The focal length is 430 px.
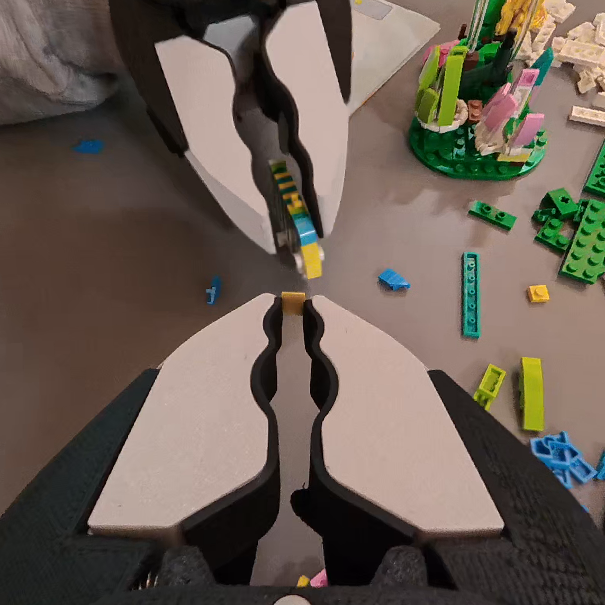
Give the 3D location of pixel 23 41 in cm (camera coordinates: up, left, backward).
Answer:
(14.2, 15.4, -24.2)

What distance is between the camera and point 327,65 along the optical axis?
0.18 meters

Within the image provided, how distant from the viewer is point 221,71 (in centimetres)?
17.7

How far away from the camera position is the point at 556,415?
0.19 meters

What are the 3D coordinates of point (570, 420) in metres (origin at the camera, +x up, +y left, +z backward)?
(-0.055, -0.122, -0.192)

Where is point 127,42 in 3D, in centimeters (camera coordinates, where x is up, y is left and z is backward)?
(10.0, 6.8, -17.1)

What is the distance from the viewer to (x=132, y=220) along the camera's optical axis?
0.26 metres

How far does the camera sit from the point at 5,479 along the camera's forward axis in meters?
0.19

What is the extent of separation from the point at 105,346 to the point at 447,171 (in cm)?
21.4

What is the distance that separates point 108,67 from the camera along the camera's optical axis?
0.837 ft

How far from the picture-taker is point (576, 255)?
0.722 ft

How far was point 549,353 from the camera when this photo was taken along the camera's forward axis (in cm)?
20.6

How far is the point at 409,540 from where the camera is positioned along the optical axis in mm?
61
